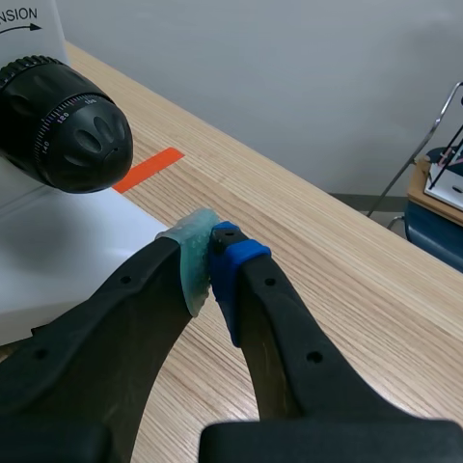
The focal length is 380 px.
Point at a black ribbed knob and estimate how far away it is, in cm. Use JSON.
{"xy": [57, 126], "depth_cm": 15.8}
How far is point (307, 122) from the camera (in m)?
1.170
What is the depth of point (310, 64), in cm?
103.2
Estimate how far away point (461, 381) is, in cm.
27.8
